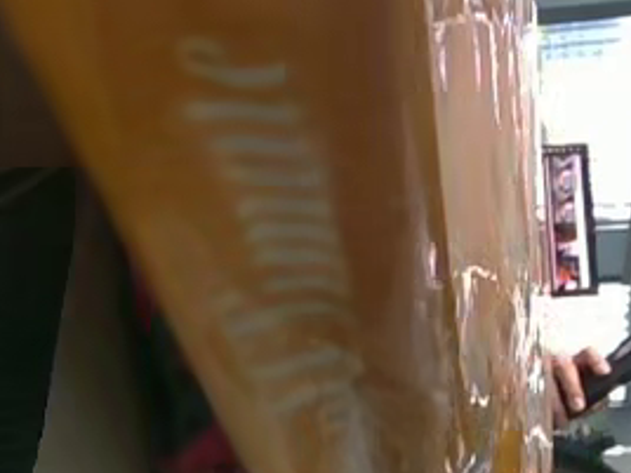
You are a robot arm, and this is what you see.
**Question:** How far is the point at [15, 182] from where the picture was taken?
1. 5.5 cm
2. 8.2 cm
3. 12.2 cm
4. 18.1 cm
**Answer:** 2

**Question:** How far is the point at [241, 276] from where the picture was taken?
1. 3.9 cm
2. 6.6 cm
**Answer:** 2

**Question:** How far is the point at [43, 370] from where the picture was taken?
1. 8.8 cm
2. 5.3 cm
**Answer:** 1

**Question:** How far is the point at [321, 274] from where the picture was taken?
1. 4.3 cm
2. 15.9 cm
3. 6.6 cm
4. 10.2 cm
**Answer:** 3

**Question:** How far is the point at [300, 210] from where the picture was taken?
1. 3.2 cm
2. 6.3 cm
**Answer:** 2

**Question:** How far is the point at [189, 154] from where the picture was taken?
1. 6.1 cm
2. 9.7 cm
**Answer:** 1

